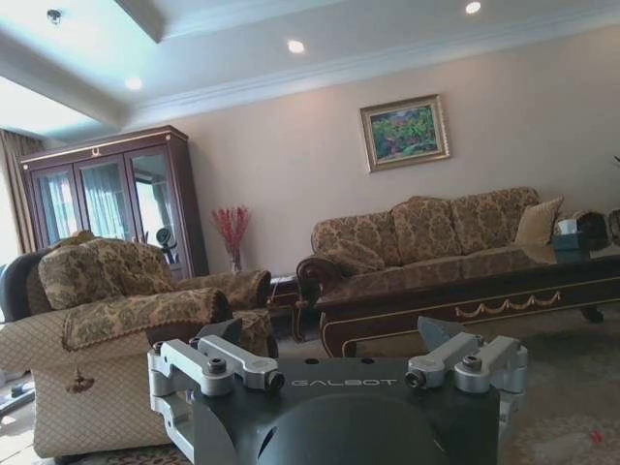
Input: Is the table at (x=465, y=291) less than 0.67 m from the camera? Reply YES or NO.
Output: NO
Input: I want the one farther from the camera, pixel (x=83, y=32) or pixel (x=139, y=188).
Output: pixel (x=139, y=188)
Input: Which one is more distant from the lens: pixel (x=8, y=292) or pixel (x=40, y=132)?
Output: pixel (x=40, y=132)
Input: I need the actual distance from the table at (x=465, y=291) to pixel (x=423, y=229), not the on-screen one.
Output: about 1.76 m
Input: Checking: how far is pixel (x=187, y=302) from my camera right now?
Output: about 1.44 m
